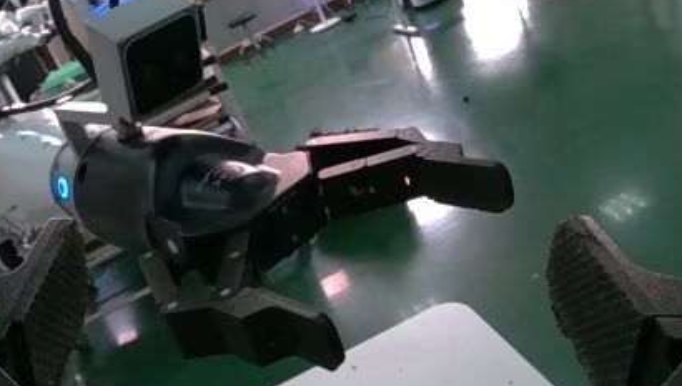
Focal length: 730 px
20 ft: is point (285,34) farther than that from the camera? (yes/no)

Yes.

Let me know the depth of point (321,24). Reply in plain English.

Depth: 25.4 ft.

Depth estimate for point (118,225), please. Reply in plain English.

Estimated at 1.3 ft.

